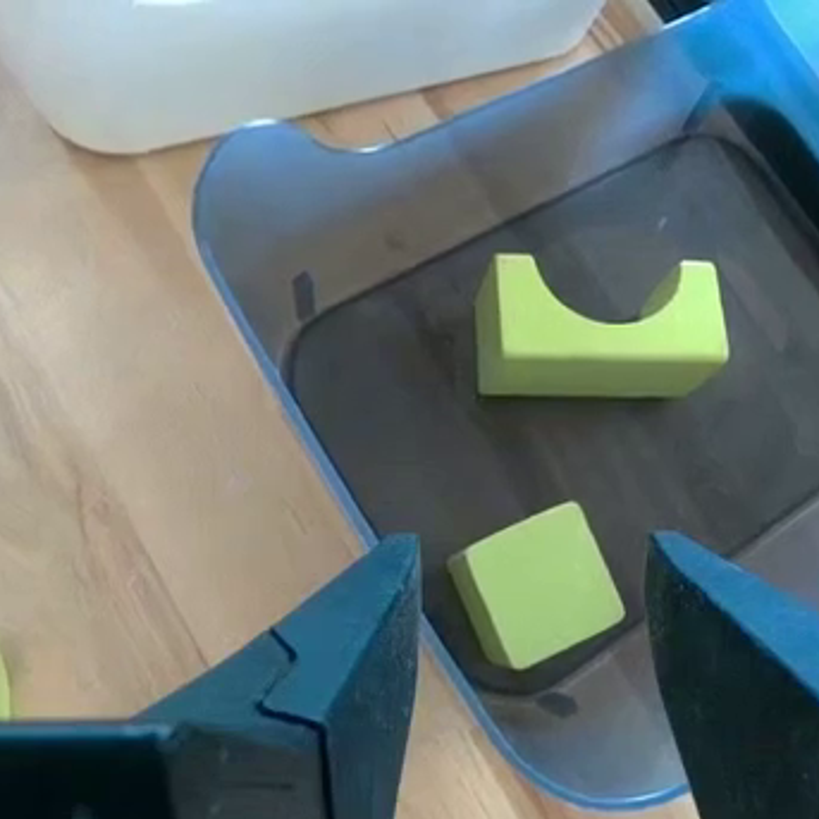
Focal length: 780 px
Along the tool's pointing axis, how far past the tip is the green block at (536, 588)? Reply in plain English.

The green block at (536, 588) is 5.9 cm ahead.

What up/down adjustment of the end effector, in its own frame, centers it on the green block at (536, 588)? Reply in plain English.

Offset is 4.0 cm down.

